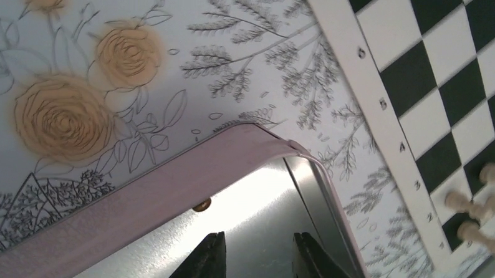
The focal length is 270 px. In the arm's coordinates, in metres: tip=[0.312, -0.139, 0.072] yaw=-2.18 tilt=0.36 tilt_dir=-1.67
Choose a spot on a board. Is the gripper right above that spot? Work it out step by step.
Board: pixel (426, 52)
Spot straight below the gripper: (223, 182)
Error right in the image ≈ 0.135 m
Error up in the image ≈ 0.072 m
Image right, in the arm's axes = (cos(yaw), sin(yaw)) = (cos(-2.18), sin(-2.18)) = (-0.572, -0.820)
Image up, in the arm's axes = (-sin(yaw), cos(yaw)) = (0.820, -0.572)
Move = error right * image right + error up * image up = 0.135 * (-0.572, -0.820) + 0.072 * (0.820, -0.572) = (-0.018, -0.152) m
Target = tip + move = (0.312, -0.139) + (-0.018, -0.152) = (0.294, -0.291) m
Distance to move = sqrt((-0.018)^2 + (-0.152)^2) = 0.153 m
Lined up (within 0.02 m)? 0.153 >= 0.02, so no
